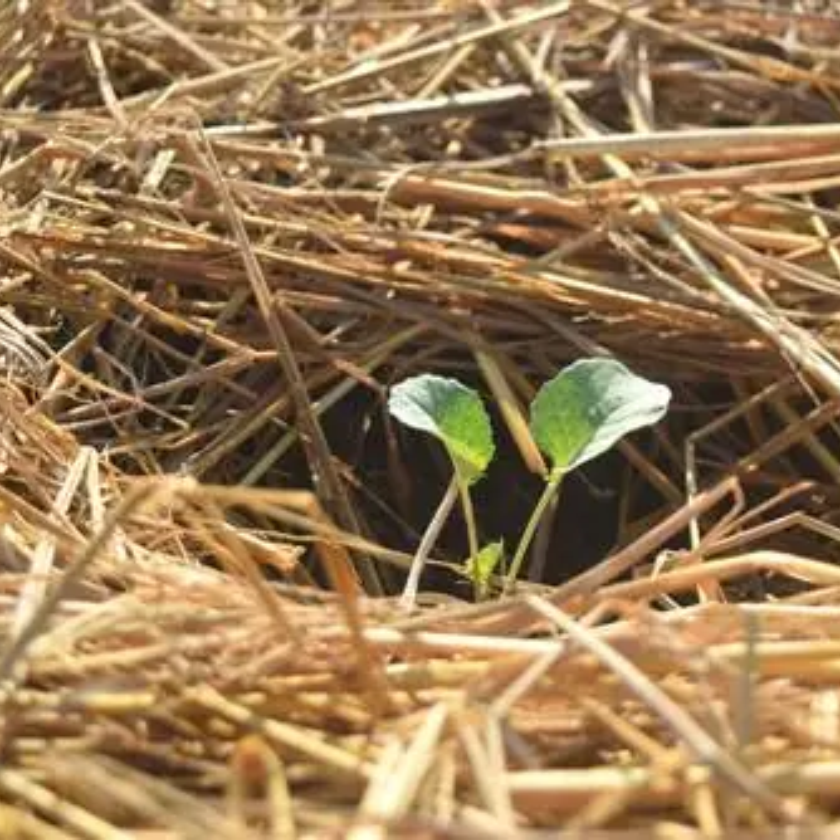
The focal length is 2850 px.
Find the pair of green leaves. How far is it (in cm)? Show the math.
Position in the image: (554, 428)
Edges: (448, 451), (667, 396)
Span in pixels = √((667 − 448)² + (451 − 396)²) = 226 px
True span ≈ 5.3 cm
Distance from the camera = focal length × true span / span in pixels = 2850 × 5.3 / 226 = 66.8 cm
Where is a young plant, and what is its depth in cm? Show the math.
Position in the image: (584, 426)
Edges: (509, 587), (624, 365)
Span in pixels = √((624 − 509)² + (587 − 365)²) = 250 px
True span ≈ 5.9 cm
Distance from the camera = focal length × true span / span in pixels = 2850 × 5.9 / 250 = 67.3 cm
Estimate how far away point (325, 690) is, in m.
0.575
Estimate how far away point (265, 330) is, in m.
0.754
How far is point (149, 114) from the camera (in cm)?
78.6
